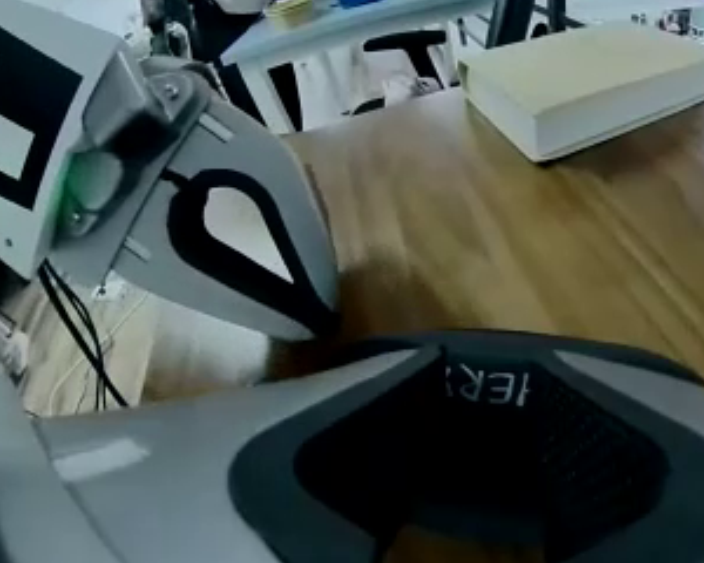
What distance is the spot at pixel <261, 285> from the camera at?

I'd estimate 176 millimetres.

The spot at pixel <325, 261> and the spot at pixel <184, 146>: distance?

Around 78 millimetres.

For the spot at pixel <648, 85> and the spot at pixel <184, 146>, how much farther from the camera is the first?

My estimate is 24 millimetres.

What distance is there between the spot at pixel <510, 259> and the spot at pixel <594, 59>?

About 197 millimetres.

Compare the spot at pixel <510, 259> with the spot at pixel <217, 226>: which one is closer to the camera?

Looks like the spot at pixel <510, 259>.

